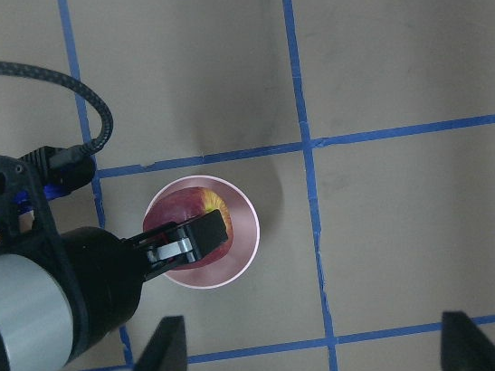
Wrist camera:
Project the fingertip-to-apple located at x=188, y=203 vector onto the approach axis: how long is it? 24.7 centimetres
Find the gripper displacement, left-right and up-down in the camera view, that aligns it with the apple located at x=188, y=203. left 10.2 centimetres, up 0.2 centimetres
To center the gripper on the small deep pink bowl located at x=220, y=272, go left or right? left
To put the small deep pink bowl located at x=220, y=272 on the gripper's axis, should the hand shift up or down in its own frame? down
